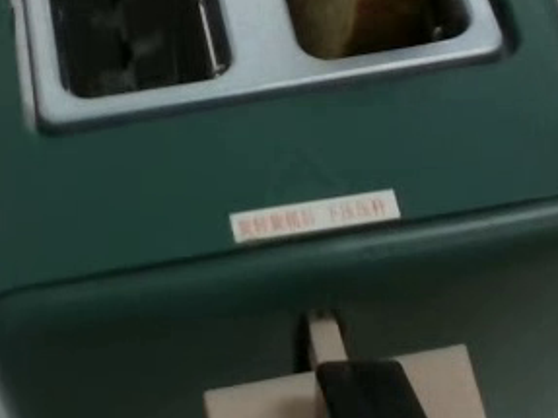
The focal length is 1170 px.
Query: Length of the straight line joining the spot at (234, 354) and the spot at (405, 105), in inches?
Result: I'd say 2.3 inches.
Query: Give the pixel coordinates of the lever plate.
Result: (251, 411)
Query: Please determine how far apart the spot at (527, 174) and the spot at (232, 366) are. Give it in inches.
Result: Just about 2.6 inches.
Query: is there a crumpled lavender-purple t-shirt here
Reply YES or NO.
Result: NO.
